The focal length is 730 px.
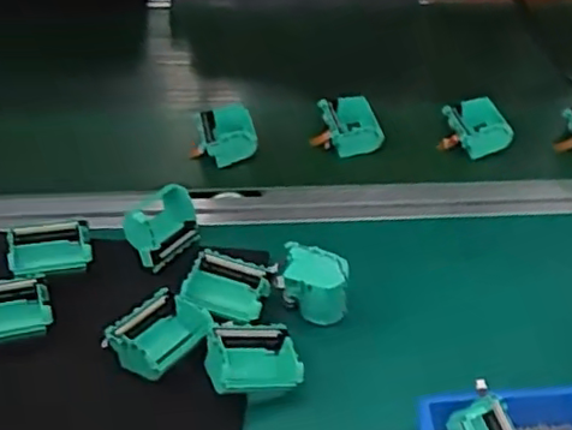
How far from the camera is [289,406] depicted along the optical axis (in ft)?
1.997

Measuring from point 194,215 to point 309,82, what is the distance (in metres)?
0.566

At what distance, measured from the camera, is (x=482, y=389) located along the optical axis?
0.548 m

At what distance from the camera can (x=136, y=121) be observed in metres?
0.903

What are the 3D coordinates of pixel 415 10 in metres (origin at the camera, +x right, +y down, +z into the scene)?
(0.201, -0.319, 1.128)

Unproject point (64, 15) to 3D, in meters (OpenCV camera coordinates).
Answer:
(-0.318, -0.287, 1.058)

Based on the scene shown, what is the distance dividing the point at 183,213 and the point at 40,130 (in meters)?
0.282

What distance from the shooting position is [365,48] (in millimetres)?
1189

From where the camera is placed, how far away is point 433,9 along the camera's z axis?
44.31 inches

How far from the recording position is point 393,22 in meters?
1.148

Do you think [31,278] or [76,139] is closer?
[31,278]

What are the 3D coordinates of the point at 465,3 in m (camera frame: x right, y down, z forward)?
(0.275, -0.324, 1.106)

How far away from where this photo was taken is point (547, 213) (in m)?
0.784

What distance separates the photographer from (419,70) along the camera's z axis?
1.215m

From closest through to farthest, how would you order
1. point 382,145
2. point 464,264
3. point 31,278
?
point 31,278 → point 464,264 → point 382,145

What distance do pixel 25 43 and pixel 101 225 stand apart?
454mm

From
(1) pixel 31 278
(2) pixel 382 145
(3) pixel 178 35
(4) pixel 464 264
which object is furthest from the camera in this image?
(3) pixel 178 35

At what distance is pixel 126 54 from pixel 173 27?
0.393 feet

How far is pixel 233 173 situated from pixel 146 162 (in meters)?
0.119

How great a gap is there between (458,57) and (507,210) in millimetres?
476

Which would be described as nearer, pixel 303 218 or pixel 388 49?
pixel 303 218

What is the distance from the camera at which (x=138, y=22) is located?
3.311 feet

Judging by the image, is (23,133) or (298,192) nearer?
(298,192)
